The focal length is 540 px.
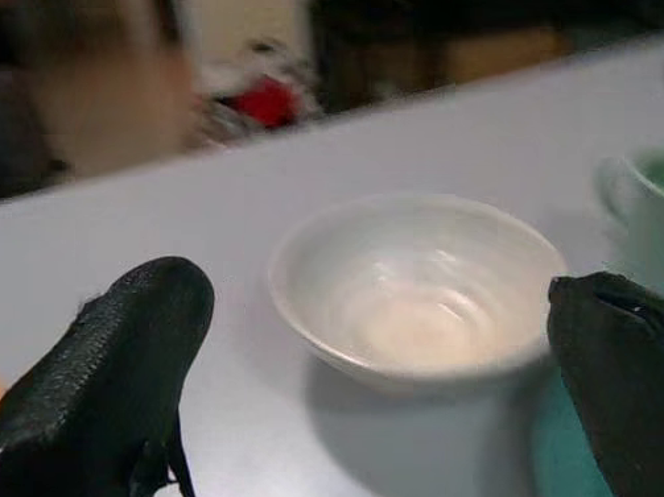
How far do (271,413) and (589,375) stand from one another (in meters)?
0.226

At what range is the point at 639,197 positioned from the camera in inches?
13.28

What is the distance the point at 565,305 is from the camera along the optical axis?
94 millimetres

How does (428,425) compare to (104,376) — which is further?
(428,425)

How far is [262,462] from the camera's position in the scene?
0.267 meters

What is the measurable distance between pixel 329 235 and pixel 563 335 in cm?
26.2

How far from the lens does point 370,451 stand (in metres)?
0.269

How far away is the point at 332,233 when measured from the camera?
355 mm

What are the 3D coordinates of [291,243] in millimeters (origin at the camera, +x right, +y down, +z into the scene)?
(-25, -3, 330)

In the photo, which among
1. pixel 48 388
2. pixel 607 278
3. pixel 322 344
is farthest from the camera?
pixel 322 344

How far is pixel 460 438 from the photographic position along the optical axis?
10.67 inches

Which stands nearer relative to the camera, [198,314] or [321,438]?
[198,314]

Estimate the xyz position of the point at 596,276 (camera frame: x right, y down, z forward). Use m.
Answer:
(0.043, 0.005, 0.088)

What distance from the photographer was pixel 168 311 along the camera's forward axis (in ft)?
0.270

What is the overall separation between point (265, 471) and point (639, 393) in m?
0.222

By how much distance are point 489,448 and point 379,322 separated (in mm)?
98

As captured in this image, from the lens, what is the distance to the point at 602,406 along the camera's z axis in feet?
0.268

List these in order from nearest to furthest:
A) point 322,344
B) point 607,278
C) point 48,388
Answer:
point 48,388 < point 607,278 < point 322,344

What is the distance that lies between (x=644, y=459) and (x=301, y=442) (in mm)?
222

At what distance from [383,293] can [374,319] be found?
0.024 m

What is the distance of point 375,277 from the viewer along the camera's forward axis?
36.2cm

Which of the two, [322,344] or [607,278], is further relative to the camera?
[322,344]

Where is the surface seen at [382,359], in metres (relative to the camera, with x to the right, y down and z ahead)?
(0.029, 0.064, 0.310)
